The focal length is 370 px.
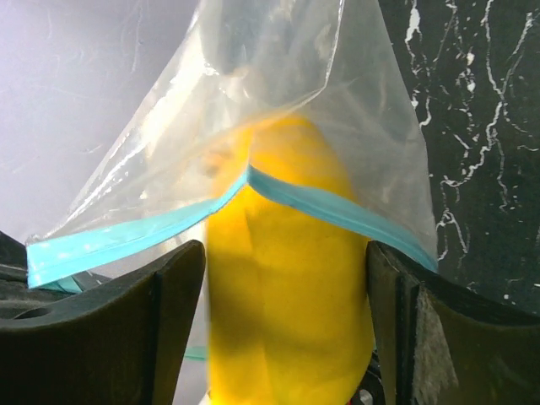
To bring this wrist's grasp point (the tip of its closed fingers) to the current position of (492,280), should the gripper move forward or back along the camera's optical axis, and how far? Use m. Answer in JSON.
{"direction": "forward", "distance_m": 0.135}

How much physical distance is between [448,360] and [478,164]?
0.264 metres

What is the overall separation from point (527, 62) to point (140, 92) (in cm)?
53.5

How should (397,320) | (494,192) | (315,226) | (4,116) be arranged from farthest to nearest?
(4,116) > (494,192) > (315,226) > (397,320)

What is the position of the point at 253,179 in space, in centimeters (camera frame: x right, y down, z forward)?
(-0.5, -0.8, 13.0)

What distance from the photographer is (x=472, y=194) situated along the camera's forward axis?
29.0cm

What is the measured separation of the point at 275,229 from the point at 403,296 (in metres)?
0.055

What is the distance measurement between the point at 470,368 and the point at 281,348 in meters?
0.088

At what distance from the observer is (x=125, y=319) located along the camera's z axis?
83 millimetres

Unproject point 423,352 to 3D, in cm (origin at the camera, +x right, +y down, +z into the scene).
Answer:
(3.5, 3.4, 8.0)

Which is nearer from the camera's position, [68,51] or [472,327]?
[472,327]

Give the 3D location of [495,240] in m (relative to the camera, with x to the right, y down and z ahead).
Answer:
(0.182, 0.030, 0.278)

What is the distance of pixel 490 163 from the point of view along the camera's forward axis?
0.275m

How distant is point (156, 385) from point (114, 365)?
0.027 m

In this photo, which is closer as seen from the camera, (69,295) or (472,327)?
(472,327)

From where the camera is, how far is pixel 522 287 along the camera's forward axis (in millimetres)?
265

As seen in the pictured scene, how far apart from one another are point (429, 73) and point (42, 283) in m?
0.317

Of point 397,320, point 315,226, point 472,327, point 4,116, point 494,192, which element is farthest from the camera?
point 4,116

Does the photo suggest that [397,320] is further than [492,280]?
No

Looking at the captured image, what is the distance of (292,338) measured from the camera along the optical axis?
136mm

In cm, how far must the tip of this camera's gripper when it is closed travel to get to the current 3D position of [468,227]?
22.1

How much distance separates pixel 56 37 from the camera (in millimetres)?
537

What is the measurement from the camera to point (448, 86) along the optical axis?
29.8 centimetres

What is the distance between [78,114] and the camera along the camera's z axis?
56.5 centimetres

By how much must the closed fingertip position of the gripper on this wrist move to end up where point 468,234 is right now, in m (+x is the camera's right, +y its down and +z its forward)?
(0.165, 0.009, 0.149)

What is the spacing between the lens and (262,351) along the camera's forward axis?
0.137 metres

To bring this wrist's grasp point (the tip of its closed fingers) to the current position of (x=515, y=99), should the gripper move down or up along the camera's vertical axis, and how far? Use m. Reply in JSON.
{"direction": "up", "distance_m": 0.096}
